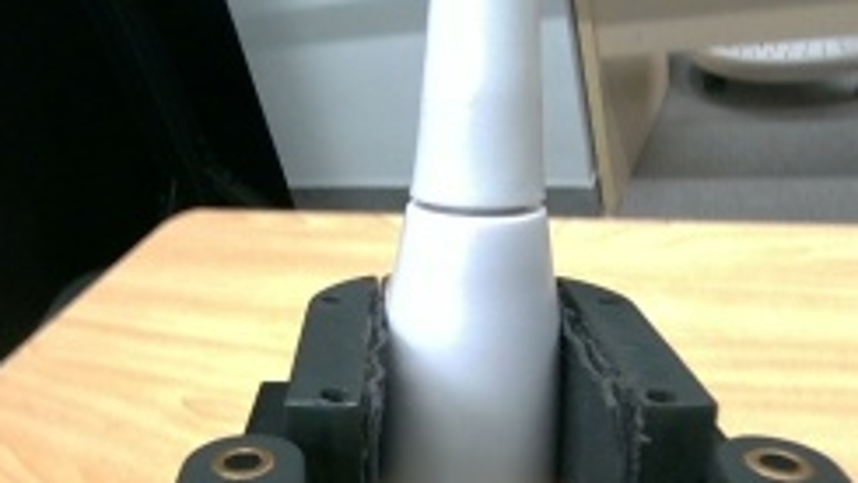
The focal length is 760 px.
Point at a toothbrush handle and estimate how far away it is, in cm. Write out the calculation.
Location: (471, 362)
Endpoints: (387, 291), (555, 297)
Apparent size = √((555 − 387)² + (297 − 291)²) = 168 px
Real size ≈ 2.0 cm
Depth = focal length × real size ÷ apparent size = 760 × 2.0 ÷ 168 = 9.0 cm
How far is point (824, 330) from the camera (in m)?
0.321
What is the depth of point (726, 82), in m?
1.799
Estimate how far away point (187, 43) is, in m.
1.486
